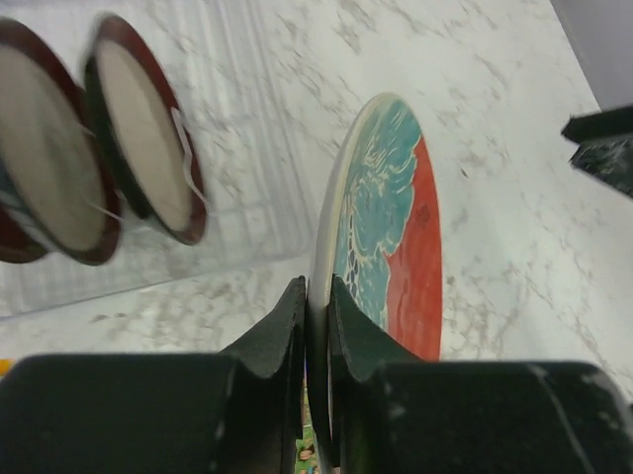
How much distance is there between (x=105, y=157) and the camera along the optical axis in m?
0.263

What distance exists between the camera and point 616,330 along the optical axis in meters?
0.524

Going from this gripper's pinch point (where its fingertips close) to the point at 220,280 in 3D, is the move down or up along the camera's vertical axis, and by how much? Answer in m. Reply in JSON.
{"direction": "down", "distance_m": 0.030}

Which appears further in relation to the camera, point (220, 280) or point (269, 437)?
point (220, 280)

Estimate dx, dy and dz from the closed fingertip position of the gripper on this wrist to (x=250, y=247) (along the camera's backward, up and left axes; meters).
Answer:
(-0.303, 0.008, 0.082)

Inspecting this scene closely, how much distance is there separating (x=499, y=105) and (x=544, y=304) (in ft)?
0.960

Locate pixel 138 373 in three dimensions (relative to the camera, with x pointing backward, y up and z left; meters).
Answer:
(-0.034, -0.012, 0.016)

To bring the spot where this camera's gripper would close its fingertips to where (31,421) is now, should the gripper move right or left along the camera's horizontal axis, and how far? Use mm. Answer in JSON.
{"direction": "left", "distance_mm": 22}

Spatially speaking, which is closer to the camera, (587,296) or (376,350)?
(376,350)

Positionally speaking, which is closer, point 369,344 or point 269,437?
point 269,437

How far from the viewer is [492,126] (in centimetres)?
55.6

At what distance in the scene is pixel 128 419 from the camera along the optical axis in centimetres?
3.1

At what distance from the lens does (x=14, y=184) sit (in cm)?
24.8

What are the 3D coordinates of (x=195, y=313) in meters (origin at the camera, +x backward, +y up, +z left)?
(-0.425, -0.083, 0.139)

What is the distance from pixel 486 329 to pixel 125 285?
1.413ft

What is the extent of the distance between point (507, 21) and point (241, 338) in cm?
70.8

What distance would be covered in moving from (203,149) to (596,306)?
56.1 centimetres

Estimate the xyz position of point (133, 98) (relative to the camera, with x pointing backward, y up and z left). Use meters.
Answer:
(-0.322, 0.118, 0.159)

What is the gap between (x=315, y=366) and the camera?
107mm

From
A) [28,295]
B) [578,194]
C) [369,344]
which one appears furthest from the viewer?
[578,194]

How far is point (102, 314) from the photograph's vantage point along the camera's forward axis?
40.6 centimetres

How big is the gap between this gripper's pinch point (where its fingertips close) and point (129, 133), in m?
0.229

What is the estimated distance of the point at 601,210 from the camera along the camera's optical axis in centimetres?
56.2

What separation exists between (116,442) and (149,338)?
425mm

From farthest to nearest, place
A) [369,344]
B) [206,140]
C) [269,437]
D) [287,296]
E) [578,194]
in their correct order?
1. [578,194]
2. [206,140]
3. [287,296]
4. [369,344]
5. [269,437]

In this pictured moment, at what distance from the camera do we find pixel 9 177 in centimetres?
24.5

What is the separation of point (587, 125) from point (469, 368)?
0.283 metres
